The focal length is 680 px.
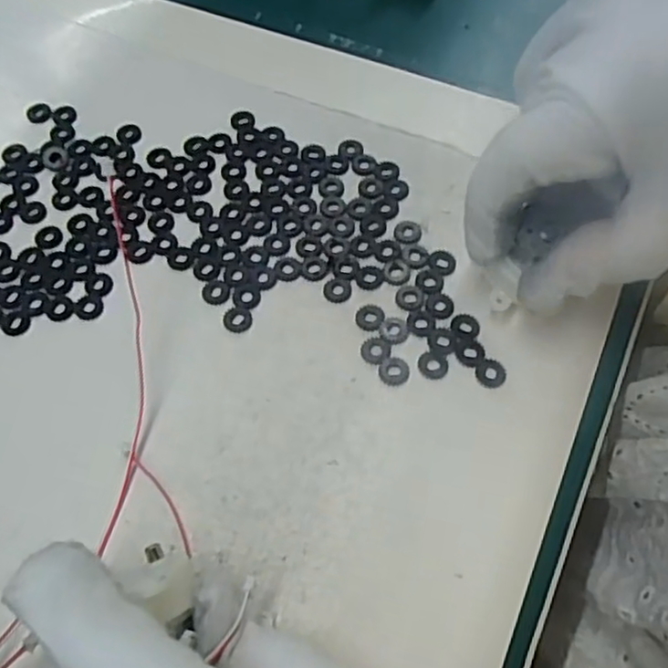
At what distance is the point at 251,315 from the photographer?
256 millimetres

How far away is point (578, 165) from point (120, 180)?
185mm

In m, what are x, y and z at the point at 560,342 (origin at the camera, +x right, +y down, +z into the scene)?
(0.081, 0.003, 0.242)

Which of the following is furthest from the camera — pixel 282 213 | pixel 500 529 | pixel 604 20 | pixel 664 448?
pixel 282 213

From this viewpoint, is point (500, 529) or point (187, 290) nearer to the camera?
point (500, 529)

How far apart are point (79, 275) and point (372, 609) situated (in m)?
0.17

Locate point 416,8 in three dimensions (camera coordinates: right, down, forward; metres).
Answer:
(0.041, -0.161, 0.335)

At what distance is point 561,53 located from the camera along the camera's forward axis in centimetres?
20.1

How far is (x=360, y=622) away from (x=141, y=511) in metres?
0.08

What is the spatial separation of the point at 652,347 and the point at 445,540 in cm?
13.5

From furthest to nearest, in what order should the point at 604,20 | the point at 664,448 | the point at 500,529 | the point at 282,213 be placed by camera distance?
the point at 282,213 → the point at 664,448 → the point at 500,529 → the point at 604,20

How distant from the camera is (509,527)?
0.22 metres

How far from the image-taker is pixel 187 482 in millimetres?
227

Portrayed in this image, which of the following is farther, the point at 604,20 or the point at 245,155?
the point at 245,155

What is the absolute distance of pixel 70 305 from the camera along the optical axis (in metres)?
0.26

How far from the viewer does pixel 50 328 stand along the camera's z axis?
10.06 inches

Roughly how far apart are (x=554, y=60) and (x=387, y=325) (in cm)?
10.2

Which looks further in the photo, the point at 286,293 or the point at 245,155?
the point at 245,155

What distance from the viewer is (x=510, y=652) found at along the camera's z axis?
20.1 cm

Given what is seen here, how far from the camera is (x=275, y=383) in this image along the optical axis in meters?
0.24

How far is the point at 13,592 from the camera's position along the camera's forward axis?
0.569 feet

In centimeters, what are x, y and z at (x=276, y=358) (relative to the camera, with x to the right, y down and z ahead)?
(-2.1, 0.9, 24.8)

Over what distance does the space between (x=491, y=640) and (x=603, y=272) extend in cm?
11.9
